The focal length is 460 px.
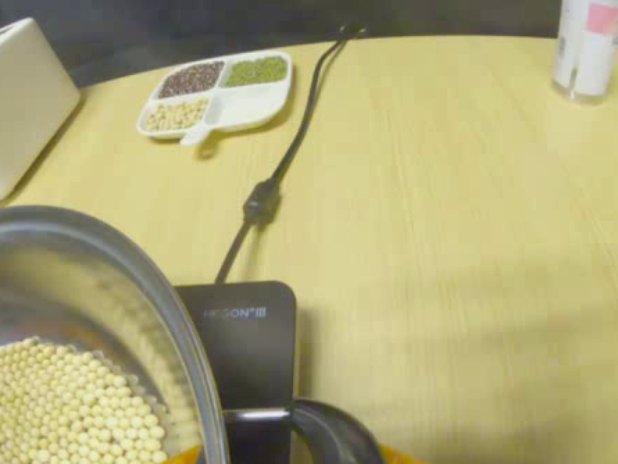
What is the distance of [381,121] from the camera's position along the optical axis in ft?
1.263

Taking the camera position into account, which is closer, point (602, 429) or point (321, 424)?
point (321, 424)

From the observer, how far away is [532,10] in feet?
1.507

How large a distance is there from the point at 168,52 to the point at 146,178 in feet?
0.956

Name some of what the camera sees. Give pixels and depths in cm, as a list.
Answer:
- desk (574, 284): 25.3 cm
- black induction cooktop (245, 338): 20.2 cm
- small bottle (589, 25): 30.3 cm

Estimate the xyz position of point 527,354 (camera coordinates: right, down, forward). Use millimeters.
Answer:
(127, 77, 227)

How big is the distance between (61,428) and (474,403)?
0.211 metres

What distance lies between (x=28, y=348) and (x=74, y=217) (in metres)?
0.097

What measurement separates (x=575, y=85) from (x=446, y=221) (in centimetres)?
24.1

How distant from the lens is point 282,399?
0.179 metres

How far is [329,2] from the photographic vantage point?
483mm

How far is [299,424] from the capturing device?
125 millimetres

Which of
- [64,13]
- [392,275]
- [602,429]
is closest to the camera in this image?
[602,429]

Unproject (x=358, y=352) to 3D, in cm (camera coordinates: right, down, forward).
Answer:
(2.9, 7.7, 24.4)

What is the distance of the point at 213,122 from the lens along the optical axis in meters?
0.386

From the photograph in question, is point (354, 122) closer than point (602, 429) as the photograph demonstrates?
No

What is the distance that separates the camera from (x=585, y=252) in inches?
10.54

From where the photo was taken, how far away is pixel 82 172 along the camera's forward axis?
15.22 inches
